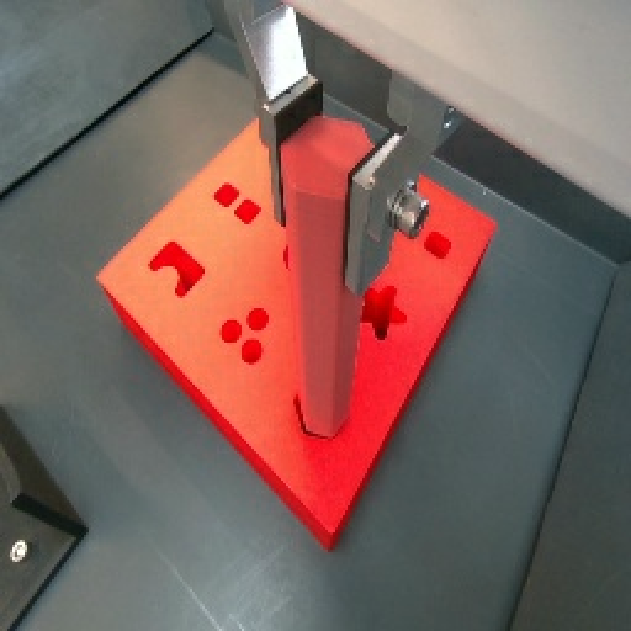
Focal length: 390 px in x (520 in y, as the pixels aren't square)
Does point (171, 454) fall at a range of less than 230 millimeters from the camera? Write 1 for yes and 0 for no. 0
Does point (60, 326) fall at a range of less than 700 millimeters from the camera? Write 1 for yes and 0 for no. 1
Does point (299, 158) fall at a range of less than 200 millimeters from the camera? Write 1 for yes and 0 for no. 1
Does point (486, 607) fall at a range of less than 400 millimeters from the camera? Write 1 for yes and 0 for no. 1
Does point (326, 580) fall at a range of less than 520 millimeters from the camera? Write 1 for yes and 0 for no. 1
